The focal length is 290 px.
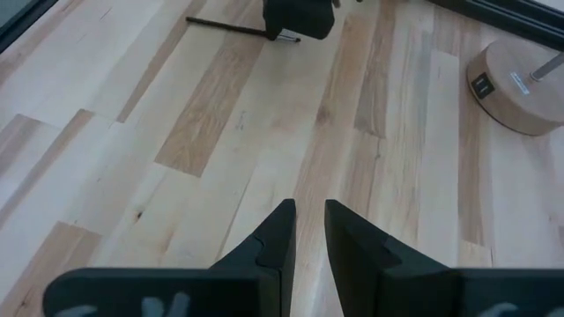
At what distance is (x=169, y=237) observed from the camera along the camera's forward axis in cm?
23.9

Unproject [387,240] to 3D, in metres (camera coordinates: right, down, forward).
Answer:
(0.026, 0.020, 0.071)

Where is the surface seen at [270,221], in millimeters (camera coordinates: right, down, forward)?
(-4, 18, 84)

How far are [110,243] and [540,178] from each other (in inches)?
18.41

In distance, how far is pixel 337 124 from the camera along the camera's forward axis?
1.053 feet

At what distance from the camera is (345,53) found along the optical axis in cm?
37.1

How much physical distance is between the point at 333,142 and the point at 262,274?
0.281 m

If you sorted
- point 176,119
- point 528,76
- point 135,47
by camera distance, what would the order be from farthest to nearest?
point 528,76 > point 135,47 > point 176,119

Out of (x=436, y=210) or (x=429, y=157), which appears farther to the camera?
(x=429, y=157)

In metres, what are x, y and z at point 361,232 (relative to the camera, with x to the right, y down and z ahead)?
(0.021, 0.019, 0.076)

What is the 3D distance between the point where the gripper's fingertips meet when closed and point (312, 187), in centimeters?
17.5

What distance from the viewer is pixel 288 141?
0.300 m

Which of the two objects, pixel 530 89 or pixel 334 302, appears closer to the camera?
pixel 334 302

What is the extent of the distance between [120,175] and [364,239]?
0.244 meters

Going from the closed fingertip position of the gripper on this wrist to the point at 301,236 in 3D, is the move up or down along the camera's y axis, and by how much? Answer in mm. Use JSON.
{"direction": "down", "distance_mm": 51}

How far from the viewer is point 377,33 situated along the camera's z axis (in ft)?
1.308

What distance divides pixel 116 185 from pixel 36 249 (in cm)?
7.1

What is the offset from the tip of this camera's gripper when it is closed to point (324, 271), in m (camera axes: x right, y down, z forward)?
(0.027, 0.080, 0.143)

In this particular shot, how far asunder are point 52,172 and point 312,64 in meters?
0.287

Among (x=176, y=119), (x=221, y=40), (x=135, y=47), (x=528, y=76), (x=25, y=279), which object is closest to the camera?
(x=25, y=279)

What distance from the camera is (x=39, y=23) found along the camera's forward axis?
30.2 centimetres

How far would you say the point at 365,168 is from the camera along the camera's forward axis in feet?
0.995

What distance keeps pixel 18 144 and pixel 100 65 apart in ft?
0.348

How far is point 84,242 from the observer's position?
225 millimetres

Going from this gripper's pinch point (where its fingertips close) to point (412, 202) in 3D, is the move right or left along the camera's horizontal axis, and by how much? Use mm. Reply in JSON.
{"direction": "right", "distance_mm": 125}

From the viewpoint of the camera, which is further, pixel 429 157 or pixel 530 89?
pixel 530 89

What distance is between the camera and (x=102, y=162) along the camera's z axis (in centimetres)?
25.4
